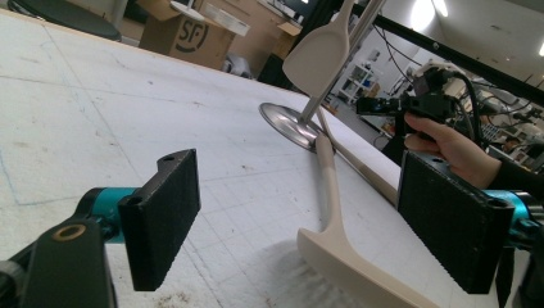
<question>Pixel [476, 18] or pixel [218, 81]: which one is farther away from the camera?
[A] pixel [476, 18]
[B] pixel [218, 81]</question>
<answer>A</answer>
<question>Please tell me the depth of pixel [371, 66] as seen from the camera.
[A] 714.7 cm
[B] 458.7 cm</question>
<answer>B</answer>
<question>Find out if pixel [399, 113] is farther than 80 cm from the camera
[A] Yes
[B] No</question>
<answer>B</answer>
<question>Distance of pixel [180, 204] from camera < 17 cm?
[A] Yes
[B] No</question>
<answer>A</answer>
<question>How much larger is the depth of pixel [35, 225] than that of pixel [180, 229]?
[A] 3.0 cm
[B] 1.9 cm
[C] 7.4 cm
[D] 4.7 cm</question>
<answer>D</answer>
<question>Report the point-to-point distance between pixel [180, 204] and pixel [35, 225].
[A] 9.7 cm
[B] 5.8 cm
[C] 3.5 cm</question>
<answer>A</answer>
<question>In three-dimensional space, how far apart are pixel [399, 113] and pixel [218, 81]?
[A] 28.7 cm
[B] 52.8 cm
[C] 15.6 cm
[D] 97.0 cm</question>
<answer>A</answer>
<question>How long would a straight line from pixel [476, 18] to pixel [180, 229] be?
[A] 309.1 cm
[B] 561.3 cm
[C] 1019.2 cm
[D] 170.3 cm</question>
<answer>B</answer>
